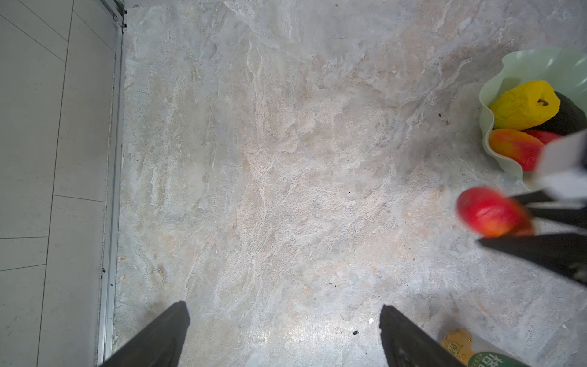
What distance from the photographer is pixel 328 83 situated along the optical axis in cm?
37.6

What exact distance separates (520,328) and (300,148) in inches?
17.42

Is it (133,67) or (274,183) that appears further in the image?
(133,67)

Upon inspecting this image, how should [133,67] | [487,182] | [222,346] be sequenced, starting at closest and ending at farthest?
[222,346] < [487,182] < [133,67]

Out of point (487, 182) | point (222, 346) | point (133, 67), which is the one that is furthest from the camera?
point (133, 67)

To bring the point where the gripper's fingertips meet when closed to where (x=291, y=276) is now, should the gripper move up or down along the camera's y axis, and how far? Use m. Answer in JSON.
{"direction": "down", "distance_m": 0.078}

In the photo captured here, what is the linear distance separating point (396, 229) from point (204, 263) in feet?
1.05

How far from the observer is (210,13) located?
39.5 centimetres

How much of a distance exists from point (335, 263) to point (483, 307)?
24.4 centimetres

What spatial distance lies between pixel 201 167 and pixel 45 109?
227mm

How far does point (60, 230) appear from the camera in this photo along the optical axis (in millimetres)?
312

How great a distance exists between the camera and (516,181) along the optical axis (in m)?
0.36

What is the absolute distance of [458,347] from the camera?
0.937 ft

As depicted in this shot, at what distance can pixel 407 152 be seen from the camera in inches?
14.20

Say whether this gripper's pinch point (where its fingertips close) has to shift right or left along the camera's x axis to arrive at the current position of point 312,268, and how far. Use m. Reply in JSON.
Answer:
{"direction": "right", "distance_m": 0.044}

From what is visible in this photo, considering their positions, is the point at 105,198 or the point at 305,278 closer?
the point at 305,278

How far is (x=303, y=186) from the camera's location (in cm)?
35.2

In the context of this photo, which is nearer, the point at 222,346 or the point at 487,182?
the point at 222,346

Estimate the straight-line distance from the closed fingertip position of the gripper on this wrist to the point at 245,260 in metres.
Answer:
0.26

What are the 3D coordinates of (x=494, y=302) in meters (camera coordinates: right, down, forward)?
(0.336, 0.167, 0.329)

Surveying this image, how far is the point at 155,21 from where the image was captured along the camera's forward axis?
0.39 metres

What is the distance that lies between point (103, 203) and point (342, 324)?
0.46m

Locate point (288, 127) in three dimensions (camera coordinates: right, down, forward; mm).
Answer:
(4, -104, 364)

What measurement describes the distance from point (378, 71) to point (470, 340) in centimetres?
42.0

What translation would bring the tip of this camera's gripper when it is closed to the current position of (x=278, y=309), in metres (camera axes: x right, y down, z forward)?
(-0.010, 0.124, 0.232)

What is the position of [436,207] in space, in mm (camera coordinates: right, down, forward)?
(255, 27, 348)

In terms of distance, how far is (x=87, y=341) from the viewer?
0.34 m
